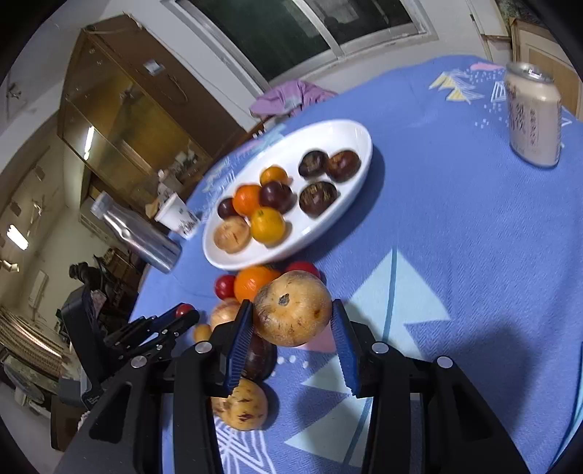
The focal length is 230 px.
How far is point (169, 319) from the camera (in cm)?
23.9
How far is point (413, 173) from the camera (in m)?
0.194
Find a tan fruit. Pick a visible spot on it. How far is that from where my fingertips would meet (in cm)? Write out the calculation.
Where the fingertips would meet: pixel (294, 310), depth ≈ 12.9 cm
Tan fruit: pixel (293, 308), depth ≈ 10.9 cm
Ahead = object depth - fingertip depth = 10.9 - 12.9 = -2.0 cm
Right of the fingertips ≈ -0.1 cm
Down from the fingertips ≈ -0.7 cm
Distance = √(ahead² + right² + down²) = √((-2.0)² + (-0.1)² + (-0.7)²) = 2.1 cm
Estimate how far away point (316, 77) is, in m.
1.014
